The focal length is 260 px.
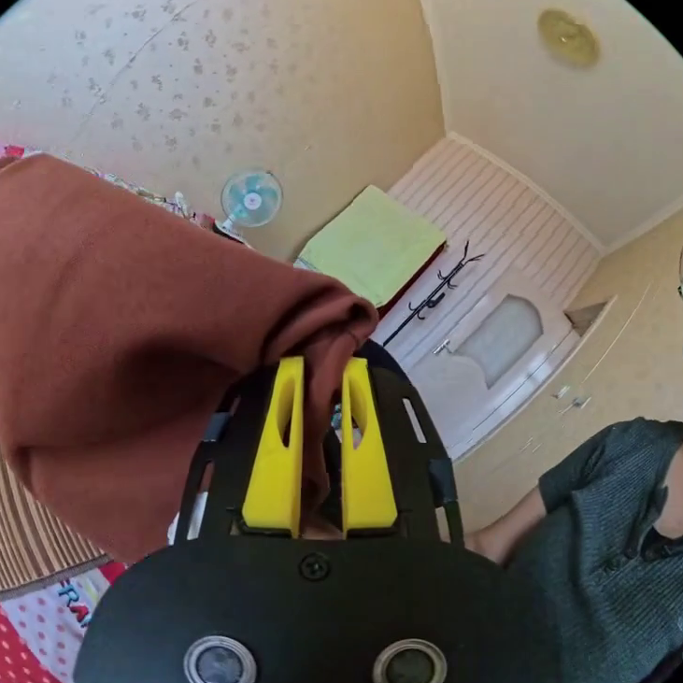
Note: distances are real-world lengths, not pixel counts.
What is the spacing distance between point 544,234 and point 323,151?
2.422 meters

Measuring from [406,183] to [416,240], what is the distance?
2.870ft

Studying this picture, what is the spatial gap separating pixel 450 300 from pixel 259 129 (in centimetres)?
229.1

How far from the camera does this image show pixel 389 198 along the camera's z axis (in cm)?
254.9

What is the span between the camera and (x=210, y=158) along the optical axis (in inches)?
53.30

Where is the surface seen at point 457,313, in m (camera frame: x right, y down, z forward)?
(1.201, -0.302, 2.599)

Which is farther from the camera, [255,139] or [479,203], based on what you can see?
[479,203]

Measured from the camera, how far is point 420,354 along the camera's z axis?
2719 mm

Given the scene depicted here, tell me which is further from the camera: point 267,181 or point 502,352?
point 502,352

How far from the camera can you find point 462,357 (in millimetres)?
2591

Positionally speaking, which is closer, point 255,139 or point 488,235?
point 255,139

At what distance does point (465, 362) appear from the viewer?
101.51 inches

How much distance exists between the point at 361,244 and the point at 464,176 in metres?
1.561

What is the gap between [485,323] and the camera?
2.522 meters

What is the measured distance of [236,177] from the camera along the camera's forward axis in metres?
1.406

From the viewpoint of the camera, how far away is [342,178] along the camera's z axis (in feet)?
7.645

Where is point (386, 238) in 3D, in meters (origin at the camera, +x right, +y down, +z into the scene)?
(0.452, -1.027, 2.525)

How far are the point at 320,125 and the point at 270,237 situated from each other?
107.9 cm

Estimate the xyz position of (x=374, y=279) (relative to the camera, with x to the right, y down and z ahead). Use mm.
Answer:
(316, -594, 2503)

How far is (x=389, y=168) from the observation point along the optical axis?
2617 mm

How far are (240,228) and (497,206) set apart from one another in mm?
2648
